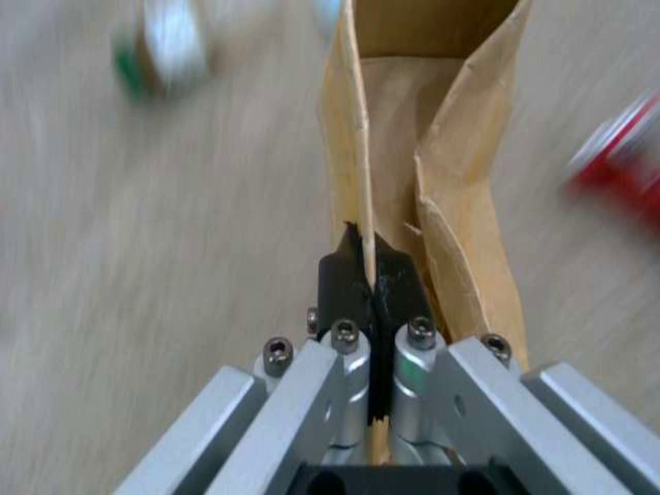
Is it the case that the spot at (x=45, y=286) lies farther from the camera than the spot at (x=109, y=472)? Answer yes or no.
yes
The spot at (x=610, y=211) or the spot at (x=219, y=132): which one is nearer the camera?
Of the spot at (x=610, y=211) and the spot at (x=219, y=132), the lower depth value goes to the spot at (x=610, y=211).
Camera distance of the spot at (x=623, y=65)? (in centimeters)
The camera is separated from the spot at (x=623, y=65) by 27.7 centimeters.
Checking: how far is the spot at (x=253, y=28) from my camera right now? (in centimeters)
The depth of the spot at (x=253, y=28) is 35.2 centimeters.
